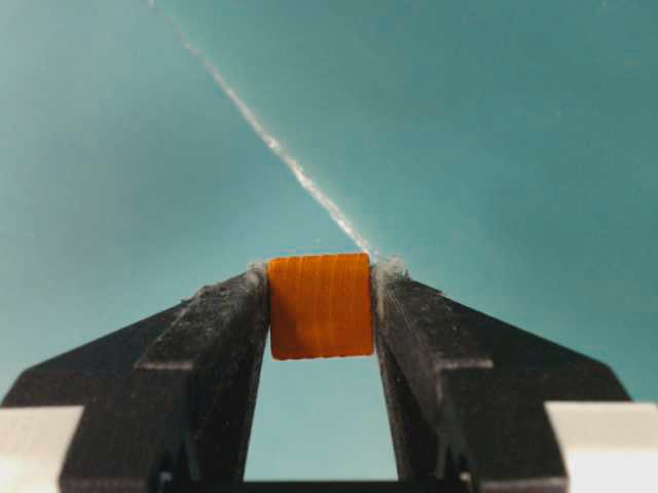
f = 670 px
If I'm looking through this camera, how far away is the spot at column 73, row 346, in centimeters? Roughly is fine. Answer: 32cm
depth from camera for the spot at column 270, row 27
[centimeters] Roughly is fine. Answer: 34cm
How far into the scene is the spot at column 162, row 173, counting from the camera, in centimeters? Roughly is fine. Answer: 34cm
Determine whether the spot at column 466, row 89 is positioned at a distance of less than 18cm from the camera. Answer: no
